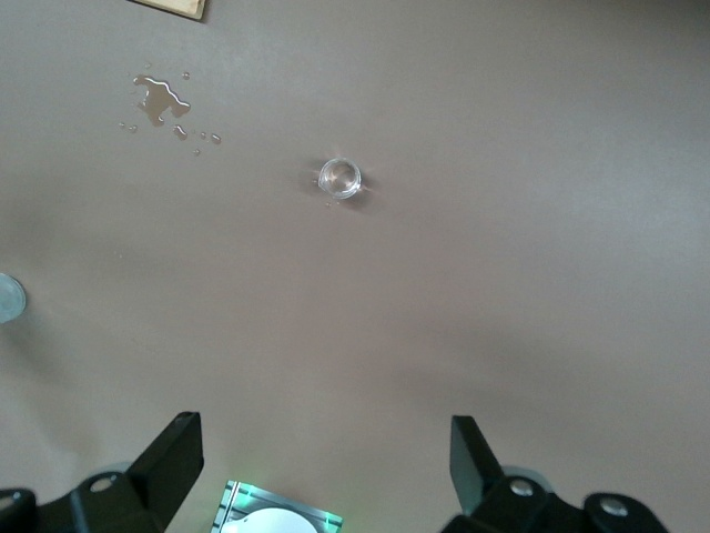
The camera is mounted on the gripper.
The distance from the camera to the surface at (156, 128) is 23 in.
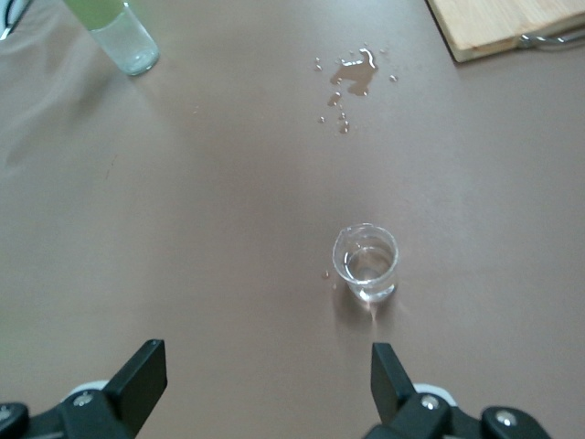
The distance from the camera to the surface at (507, 48) is 15 in.
